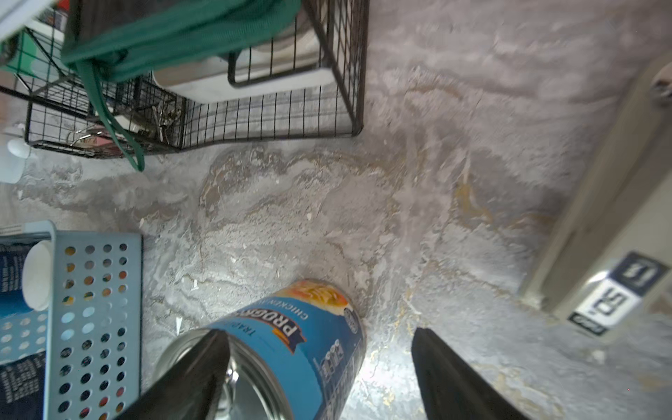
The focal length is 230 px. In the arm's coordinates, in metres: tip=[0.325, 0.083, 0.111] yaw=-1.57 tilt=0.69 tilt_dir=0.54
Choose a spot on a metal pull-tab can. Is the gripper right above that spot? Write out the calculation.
Metal pull-tab can: pixel (297, 338)
Going straight down, the gripper lands at: (372, 290)
Error right in the image ~ -0.020 m
Error up in the image ~ -0.008 m
Image right, in the arm's axes = (cos(yaw), sin(yaw)) = (cos(-1.57), sin(-1.57)) = (0.001, -1.000)
Image up, in the arm's axes = (-sin(yaw), cos(yaw)) = (1.000, 0.001)
Move = error right * image right + error up * image up = -0.020 * (0.001, -1.000) + (-0.008) * (1.000, 0.001) = (-0.008, 0.020) m
Target = tip + move = (0.325, 0.083) + (-0.008, 0.020) = (0.317, 0.103) m
Distance to move = sqrt((-0.008)**2 + 0.020**2) = 0.022 m
Lined up (within 0.02 m)? 0.022 >= 0.02, so no
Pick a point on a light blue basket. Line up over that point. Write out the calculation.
Light blue basket: pixel (87, 330)
Going straight down, the gripper lands at: (372, 290)
Error right in the image ~ -0.281 m
Error up in the image ~ -0.052 m
Image right, in the arm's axes = (cos(yaw), sin(yaw)) = (cos(-1.57), sin(-1.57)) = (0.001, -1.000)
Image up, in the arm's axes = (-sin(yaw), cos(yaw)) = (1.000, 0.001)
Move = error right * image right + error up * image up = -0.281 * (0.001, -1.000) + (-0.052) * (1.000, 0.001) = (-0.052, 0.281) m
Target = tip + move = (0.325, 0.083) + (-0.052, 0.281) = (0.273, 0.364) m
Distance to move = sqrt((-0.052)**2 + 0.281**2) = 0.286 m
Lined up before moving (within 0.02 m)? 0.286 >= 0.02, so no
